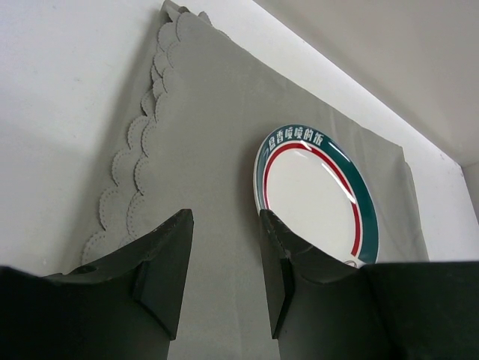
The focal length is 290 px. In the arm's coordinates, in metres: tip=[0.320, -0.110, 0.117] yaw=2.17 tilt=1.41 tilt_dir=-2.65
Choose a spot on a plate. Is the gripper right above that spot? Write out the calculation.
Plate: at (307, 180)
Going straight down, the gripper lands at: (159, 258)
Error right in the picture ≈ 0.166 m
Error up in the picture ≈ 0.114 m
Picture right, in the arm's axes = (cos(yaw), sin(yaw)) = (cos(2.17), sin(2.17)) = (-0.564, 0.826)
Picture up, in the arm's axes = (-sin(yaw), cos(yaw)) = (-0.826, -0.564)
Move = error right × picture right + error up × picture up = 0.166 × (-0.564, 0.826) + 0.114 × (-0.826, -0.564) = (-0.188, 0.073) m
Target = tip + move = (0.320, -0.110) + (-0.188, 0.073) = (0.132, -0.037) m
Distance to move = √((-0.188)² + 0.073²) = 0.202 m
Lined up (within 0.02 m)? 0.202 ≥ 0.02, so no
